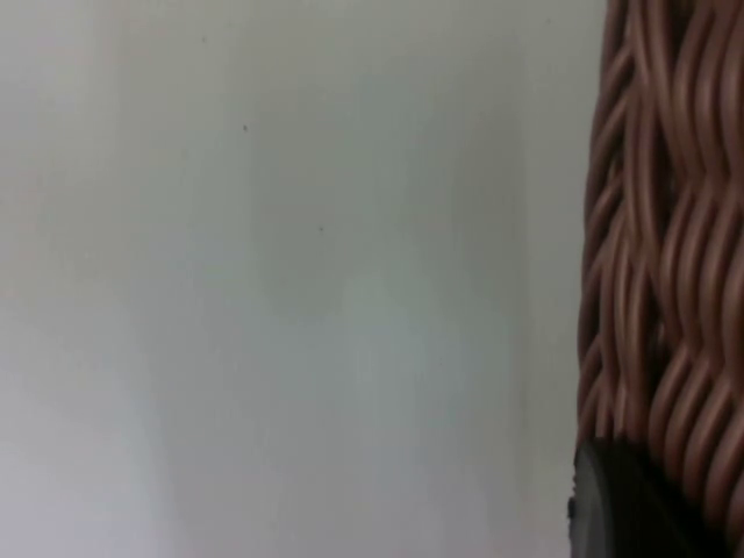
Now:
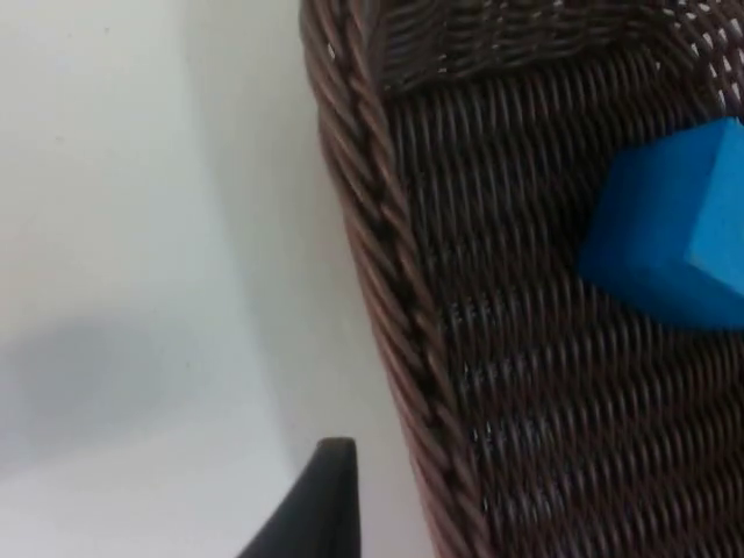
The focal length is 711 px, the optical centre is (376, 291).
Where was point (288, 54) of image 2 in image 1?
out of view
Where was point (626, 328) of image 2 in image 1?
out of view
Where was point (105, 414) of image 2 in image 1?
out of view
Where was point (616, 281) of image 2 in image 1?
out of view
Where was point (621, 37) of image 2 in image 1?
out of view
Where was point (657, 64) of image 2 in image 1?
out of view
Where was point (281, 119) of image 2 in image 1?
out of view
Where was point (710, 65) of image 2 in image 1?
out of view
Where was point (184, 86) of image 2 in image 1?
out of view
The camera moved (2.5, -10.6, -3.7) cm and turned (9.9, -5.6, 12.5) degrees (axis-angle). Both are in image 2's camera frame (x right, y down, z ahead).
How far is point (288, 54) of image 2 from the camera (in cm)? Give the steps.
Same point in image 1: out of view, so can't triangulate
Depth by eye ≈ 24.1 cm
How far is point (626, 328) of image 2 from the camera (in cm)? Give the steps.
Same point in image 1: out of view, so can't triangulate
Depth by eye ≈ 26.6 cm
